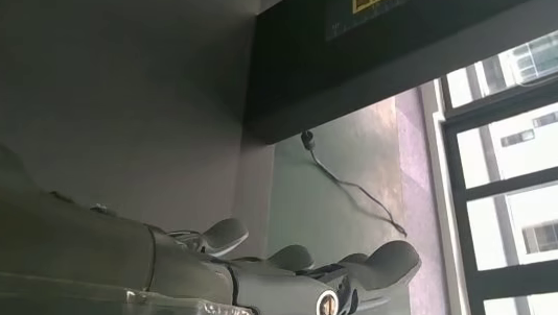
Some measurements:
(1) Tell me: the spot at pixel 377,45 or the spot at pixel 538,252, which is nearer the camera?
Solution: spot at pixel 377,45
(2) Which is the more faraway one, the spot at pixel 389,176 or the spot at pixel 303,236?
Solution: spot at pixel 389,176
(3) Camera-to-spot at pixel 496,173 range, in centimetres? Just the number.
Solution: 288.6
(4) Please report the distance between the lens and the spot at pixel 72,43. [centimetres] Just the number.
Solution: 28.3
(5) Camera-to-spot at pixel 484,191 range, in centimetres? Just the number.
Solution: 285.1
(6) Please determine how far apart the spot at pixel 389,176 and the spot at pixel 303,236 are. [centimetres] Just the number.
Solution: 26.8
